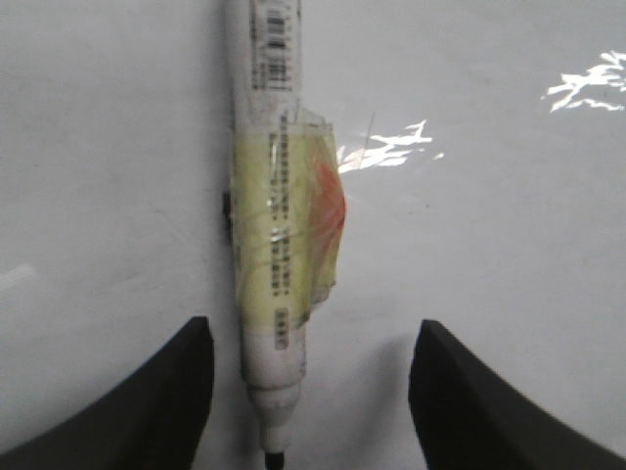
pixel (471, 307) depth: 14.6cm.
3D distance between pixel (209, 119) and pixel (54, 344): 7.2cm.
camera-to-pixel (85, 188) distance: 12.3cm.
